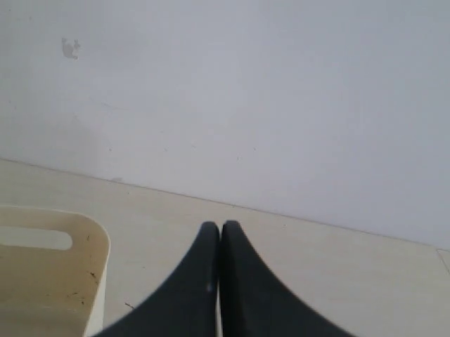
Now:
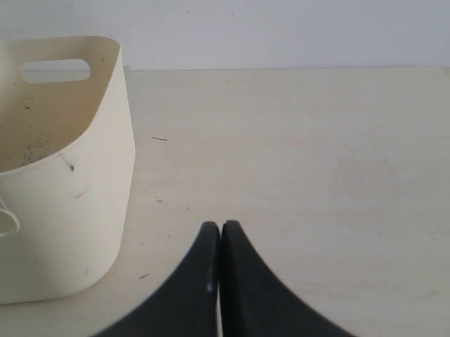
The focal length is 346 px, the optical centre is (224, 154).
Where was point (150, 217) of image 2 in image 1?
out of view
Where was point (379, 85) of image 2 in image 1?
[378, 267]
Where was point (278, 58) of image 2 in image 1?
[279, 207]
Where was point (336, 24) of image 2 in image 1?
[343, 192]
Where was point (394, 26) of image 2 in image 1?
[400, 206]
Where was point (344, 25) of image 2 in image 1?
[351, 195]
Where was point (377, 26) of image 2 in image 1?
[384, 202]
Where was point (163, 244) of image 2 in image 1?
out of view
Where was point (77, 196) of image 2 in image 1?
out of view
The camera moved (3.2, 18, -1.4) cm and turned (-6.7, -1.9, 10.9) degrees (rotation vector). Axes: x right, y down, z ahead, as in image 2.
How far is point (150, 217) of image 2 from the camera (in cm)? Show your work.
Same point in image 1: out of view, so can't triangulate
Depth ≈ 36.1 cm
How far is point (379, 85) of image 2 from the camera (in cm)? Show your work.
Same point in image 1: (378, 267)
Lens distortion: small
Corrected for the turn = (378, 267) rotated by (6.7, 1.9, -10.9) degrees = (402, 194)
Parallax in y = 194 - 85 = 109 px
Pixels from centre = 194 - 154 = 40 px
Depth = (focal length * move down - pixels from centre * move ahead) / parallax = (346 * 18 - 40 * (-1.4)) / 109 = (6228 - (-56)) / 109 = 6284 / 109 = 57.7 cm
